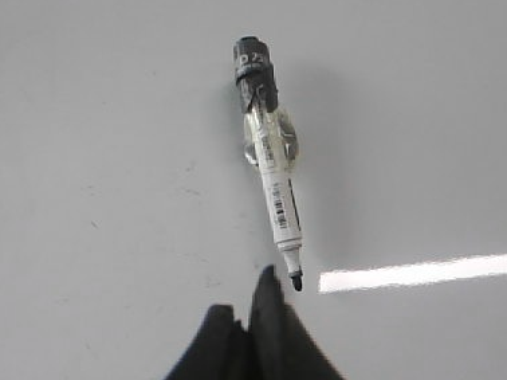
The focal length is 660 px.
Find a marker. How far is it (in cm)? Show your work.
Position in the image: (271, 149)
Opposite edges: (257, 38), (285, 263)
Size in pixels = √((285 − 257)² + (263 − 38)²) = 227 px
Physical size ≈ 11.8 cm
Distance from the camera = focal length × physical size ÷ size in pixels = 660 × 11.8 ÷ 227 = 34.3 cm
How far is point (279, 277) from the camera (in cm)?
35.6
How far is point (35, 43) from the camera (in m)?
0.388
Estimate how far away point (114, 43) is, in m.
0.386
